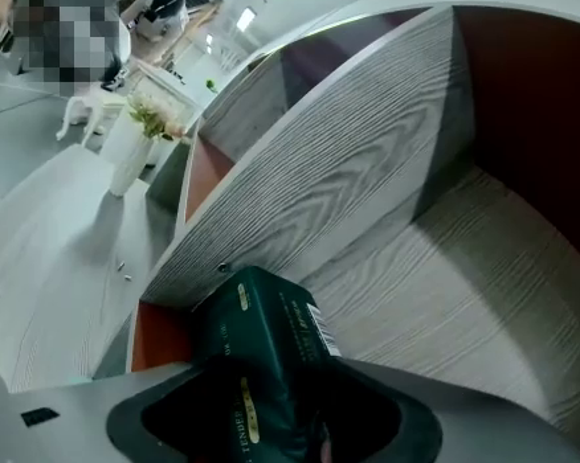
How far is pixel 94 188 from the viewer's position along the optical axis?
0.472 metres

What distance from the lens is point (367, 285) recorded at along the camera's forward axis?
0.162m

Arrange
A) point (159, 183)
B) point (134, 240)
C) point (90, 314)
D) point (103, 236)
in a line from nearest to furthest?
1. point (90, 314)
2. point (103, 236)
3. point (134, 240)
4. point (159, 183)

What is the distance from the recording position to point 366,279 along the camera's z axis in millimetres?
165

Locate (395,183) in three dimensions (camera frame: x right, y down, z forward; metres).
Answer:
(0.071, -0.034, 0.129)

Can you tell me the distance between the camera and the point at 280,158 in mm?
95

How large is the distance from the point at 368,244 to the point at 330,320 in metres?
0.075

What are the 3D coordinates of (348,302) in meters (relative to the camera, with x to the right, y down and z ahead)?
(0.052, 0.061, 0.165)

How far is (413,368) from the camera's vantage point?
0.366ft

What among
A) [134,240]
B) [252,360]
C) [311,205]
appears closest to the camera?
[252,360]

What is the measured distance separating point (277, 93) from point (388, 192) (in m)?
0.319

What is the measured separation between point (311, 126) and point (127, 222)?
25.14 inches

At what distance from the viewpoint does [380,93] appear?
3.50 inches

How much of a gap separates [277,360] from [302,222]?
79 millimetres

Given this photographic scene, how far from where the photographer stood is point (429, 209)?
0.159 m

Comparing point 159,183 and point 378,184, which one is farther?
point 159,183

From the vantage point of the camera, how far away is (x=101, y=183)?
50.8 cm

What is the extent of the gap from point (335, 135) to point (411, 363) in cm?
15.6

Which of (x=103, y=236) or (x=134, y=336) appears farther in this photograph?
(x=103, y=236)

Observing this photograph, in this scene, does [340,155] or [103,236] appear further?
[103,236]

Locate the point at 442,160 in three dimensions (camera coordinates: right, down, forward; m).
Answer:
(0.115, -0.056, 0.132)

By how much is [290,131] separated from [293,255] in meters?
0.079

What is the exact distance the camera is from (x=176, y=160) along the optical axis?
620mm
